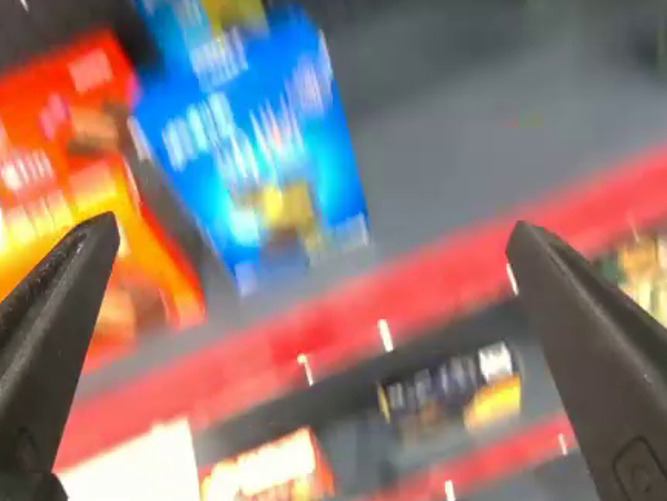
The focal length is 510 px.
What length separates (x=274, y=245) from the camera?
0.958ft

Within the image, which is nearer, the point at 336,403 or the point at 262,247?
the point at 262,247

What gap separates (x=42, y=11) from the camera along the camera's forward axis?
0.39 meters

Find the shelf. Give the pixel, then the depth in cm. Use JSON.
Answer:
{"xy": [427, 281], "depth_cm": 31.2}

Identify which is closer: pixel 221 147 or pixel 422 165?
pixel 221 147

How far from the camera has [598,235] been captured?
1.122 feet

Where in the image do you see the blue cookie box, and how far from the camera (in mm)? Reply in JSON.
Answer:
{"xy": [250, 136], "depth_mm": 232}

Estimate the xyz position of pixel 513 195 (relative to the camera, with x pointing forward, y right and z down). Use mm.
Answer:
(326, 108, -34)

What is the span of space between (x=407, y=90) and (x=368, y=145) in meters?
0.07

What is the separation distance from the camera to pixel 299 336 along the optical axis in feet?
0.99

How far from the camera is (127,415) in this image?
0.30m

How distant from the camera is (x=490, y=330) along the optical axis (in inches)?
29.09

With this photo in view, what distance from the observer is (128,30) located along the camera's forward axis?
16.69 inches

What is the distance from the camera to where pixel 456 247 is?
30.8 cm

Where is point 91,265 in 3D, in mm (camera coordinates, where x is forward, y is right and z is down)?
(102, -51, 3)

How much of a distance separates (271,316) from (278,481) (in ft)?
1.20

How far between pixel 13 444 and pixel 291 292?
0.24m

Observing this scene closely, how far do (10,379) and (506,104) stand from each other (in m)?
0.38

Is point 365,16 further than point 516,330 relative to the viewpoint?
No
